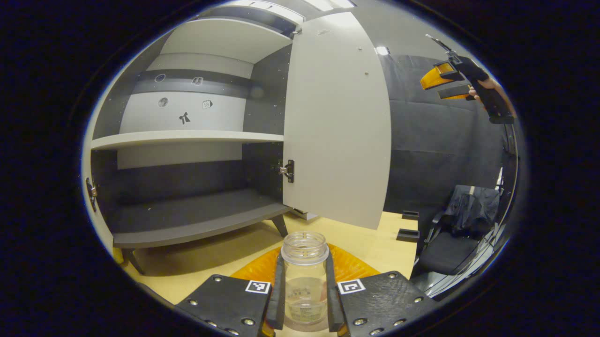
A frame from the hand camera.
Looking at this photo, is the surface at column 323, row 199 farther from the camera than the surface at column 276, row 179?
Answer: No.
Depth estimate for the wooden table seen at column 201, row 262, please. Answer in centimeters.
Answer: 27.2 cm.
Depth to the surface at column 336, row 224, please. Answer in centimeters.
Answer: 55.5 cm.
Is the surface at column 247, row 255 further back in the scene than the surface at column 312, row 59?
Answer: Yes.
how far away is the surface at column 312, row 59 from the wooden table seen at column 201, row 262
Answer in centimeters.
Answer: 69.8 cm.
